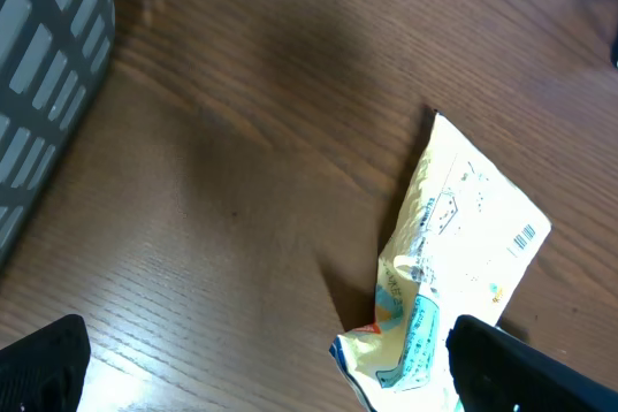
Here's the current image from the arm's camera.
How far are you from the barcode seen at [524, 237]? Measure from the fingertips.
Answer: About 25.0 centimeters.
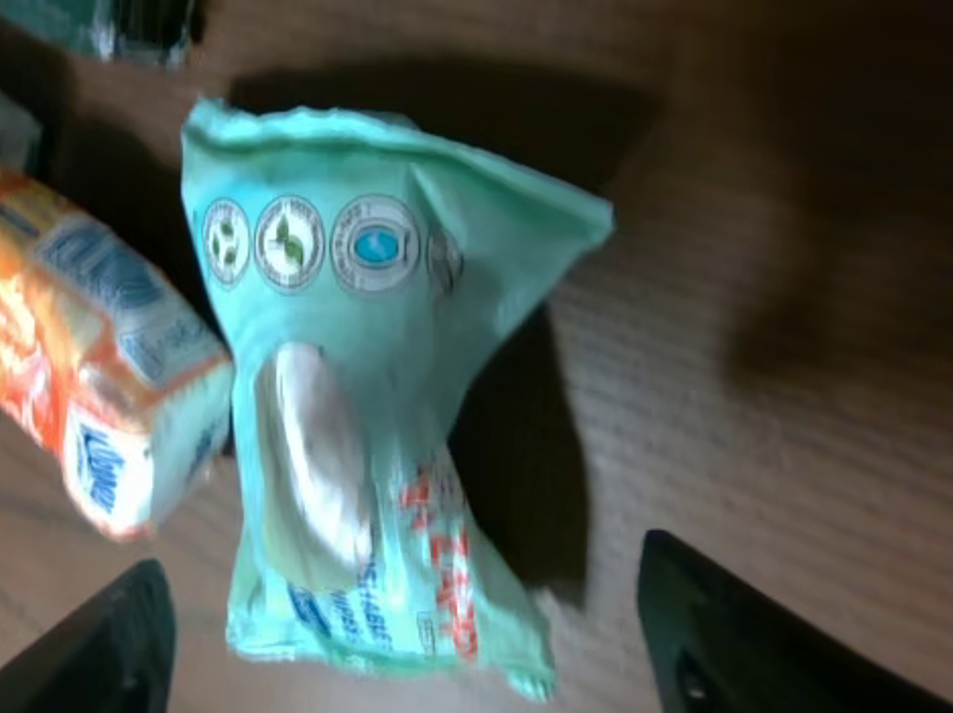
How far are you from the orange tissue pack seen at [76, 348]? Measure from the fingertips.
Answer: About 7.4 centimeters.
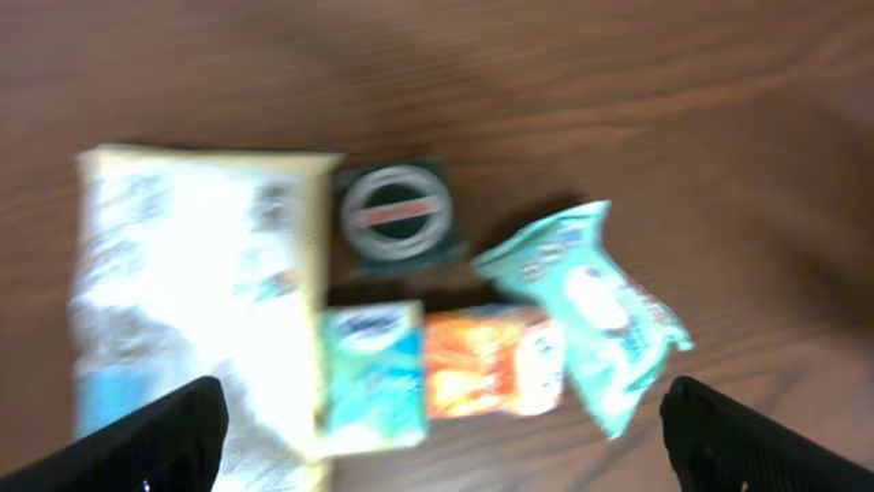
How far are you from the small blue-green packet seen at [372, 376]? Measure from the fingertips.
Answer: About 14.2 centimeters.
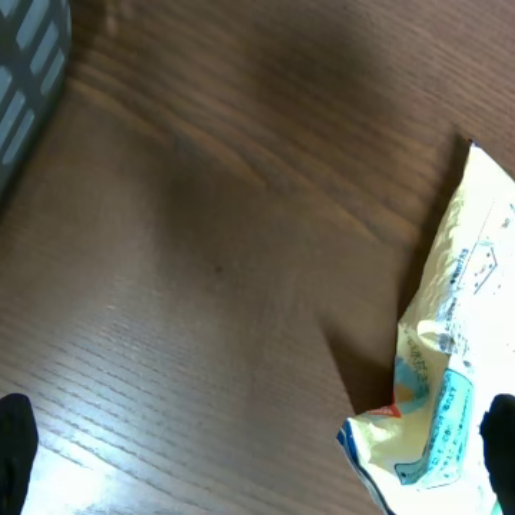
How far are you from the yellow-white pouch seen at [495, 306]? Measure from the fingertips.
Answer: About 19.8 centimeters.
